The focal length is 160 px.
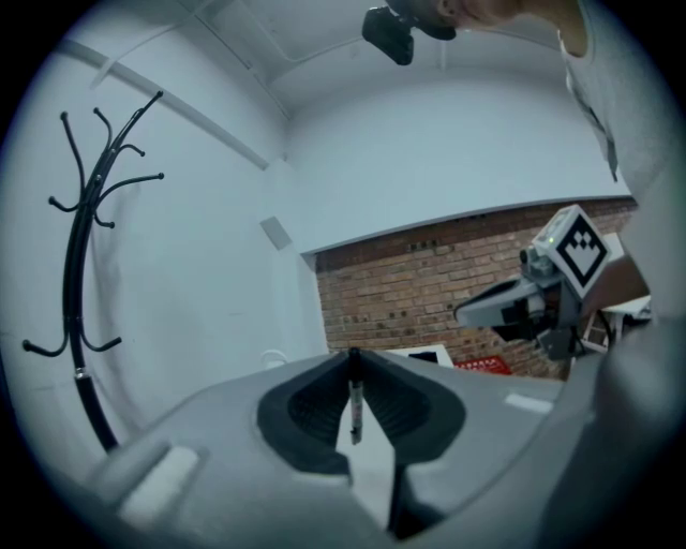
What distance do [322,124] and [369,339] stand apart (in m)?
1.752

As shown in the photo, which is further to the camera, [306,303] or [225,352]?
[306,303]

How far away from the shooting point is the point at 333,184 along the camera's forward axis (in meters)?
1.013

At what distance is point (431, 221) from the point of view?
32.40 inches

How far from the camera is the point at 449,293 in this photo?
868mm

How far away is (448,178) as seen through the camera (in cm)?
76.2

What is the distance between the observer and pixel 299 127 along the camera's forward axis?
1189 mm

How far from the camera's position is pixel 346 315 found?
107.7 cm

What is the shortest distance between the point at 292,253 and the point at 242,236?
309 mm

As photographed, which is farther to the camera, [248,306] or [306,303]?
[306,303]

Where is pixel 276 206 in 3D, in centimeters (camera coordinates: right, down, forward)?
(-43.9, -41.2, 91.4)

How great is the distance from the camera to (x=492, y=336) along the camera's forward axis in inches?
29.40

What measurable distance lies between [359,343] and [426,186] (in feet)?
3.492

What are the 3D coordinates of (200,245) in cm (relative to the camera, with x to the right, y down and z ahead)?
(-64.2, -12.3, 56.5)

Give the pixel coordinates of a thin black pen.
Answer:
(353, 399)

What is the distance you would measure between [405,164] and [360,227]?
19.36 inches

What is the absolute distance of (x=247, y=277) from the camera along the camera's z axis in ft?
2.554
